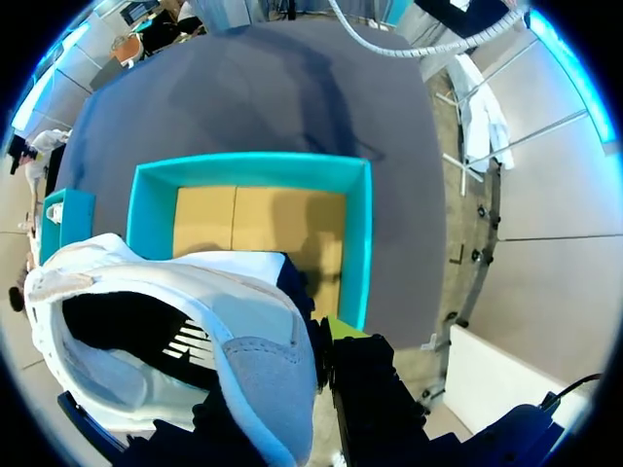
> Pixel (349, 214) and pixel (150, 238): distance? (Unit: cm)
Around 36.6 cm
> I want to know how far pixel (421, 292) is from the camera. (Unit: cm)
Around 38.3 cm
> What depth does the camera see pixel (313, 276) at? (Unit: cm)
Around 37.6 cm
> How far does pixel (352, 139) lie from the point of view of this shot? (Unit: cm)
Around 38.9 cm
> Work out how far pixel (349, 214) is from the camera's viewpoint. (Unit: cm)
Around 34.2 cm
> Please tell me the depth of pixel (342, 280) as seen from the camera. (Unit: cm)
Around 36.9 cm
> Tell me the distance between pixel (421, 292) and pixel (342, 280). (Unit: cm)
Around 18.2 cm
